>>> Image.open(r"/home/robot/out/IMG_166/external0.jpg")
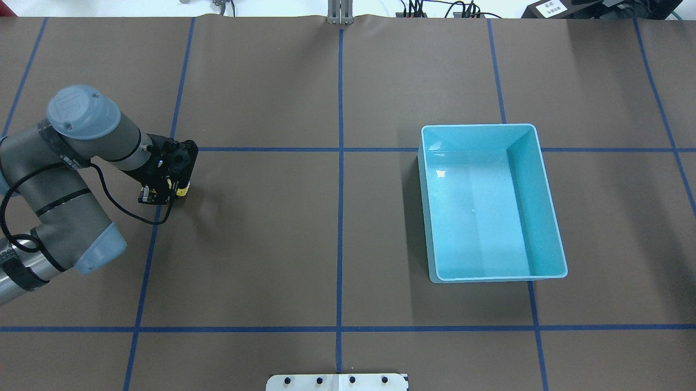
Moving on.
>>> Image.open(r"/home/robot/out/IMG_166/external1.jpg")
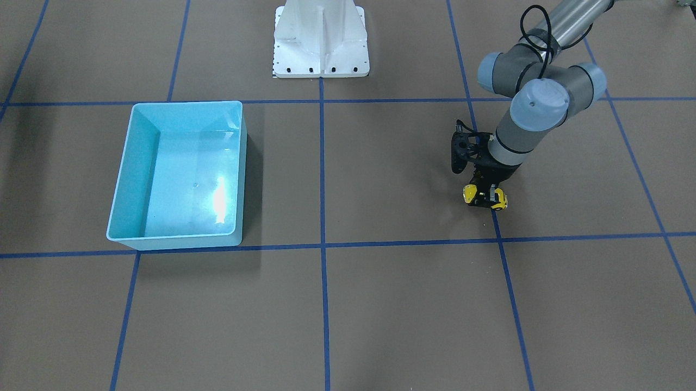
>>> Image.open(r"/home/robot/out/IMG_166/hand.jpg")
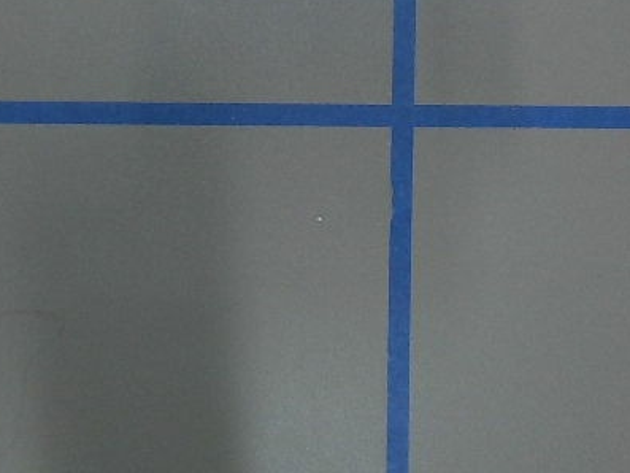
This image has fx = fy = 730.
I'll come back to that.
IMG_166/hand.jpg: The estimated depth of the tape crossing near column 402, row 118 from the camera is 13.0 in.
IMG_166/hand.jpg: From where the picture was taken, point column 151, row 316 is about 13.2 in away.
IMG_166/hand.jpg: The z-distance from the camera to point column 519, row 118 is 13.1 in.
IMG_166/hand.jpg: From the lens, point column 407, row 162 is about 13.1 in away.
